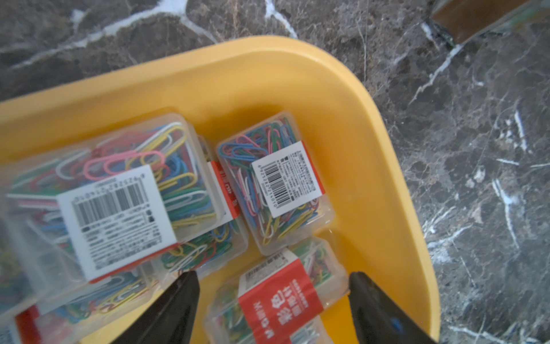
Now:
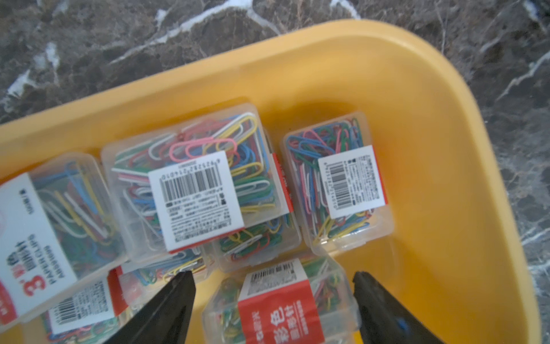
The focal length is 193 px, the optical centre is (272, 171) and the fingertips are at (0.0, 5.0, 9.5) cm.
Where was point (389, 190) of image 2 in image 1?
[324, 180]
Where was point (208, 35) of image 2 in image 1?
[137, 41]
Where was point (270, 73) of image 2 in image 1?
[196, 84]
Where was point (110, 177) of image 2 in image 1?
[6, 204]
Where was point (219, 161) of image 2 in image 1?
[144, 176]
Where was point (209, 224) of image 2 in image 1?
[136, 244]
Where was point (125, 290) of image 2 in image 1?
[44, 335]
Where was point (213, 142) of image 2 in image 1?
[137, 155]
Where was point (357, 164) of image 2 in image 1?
[289, 161]
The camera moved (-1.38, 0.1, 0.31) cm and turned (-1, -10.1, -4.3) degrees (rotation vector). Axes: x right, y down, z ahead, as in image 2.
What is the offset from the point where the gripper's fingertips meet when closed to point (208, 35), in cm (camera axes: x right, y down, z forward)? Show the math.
Same point in image 1: (137, 41)
Lens distortion: small
With the camera's turn undone = (137, 41) rotated by (1, 10.1, 4.3) degrees = (190, 41)
Parallax in x = 190 - 208 = -18 px
Pixels from centre = 190 - 272 = -82 px
Depth = (focal length × move right - pixels from centre × move ahead) / parallax = (193 × (-1.38) - (-82) × 0.31) / (-18) = (-266.34 - (-25.42)) / (-18) = -240.92 / (-18) = 13.4 cm
Right of the camera ≈ -4.5 cm
Down from the camera ≈ -8.9 cm
From the fingertips = (right, down, depth) - fingertips = (-4.5, -8.9, 13.4) - (0.0, 5.0, 9.5) = (-4.5, -13.9, 3.9) cm
Between the fingers? no
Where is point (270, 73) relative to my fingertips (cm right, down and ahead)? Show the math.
Same point in image 1: (196, 84)
Lens distortion: small
With the camera's turn undone = (196, 84) rotated by (1, 10.1, 4.3) degrees = (239, 80)
Parallax in x = 239 - 270 = -31 px
Pixels from centre = 239 - 272 = -33 px
Depth = (focal length × move right - pixels from centre × move ahead) / parallax = (193 × (-1.38) - (-33) × 0.31) / (-31) = (-266.34 - (-10.23)) / (-31) = -256.11 / (-31) = 8.3 cm
Right of the camera ≈ -0.1 cm
Down from the camera ≈ -3.9 cm
From the fingertips = (right, down, depth) - fingertips = (-0.1, -3.9, 8.3) - (0.0, 5.0, 9.5) = (-0.1, -8.9, -1.2) cm
Between the fingers? no
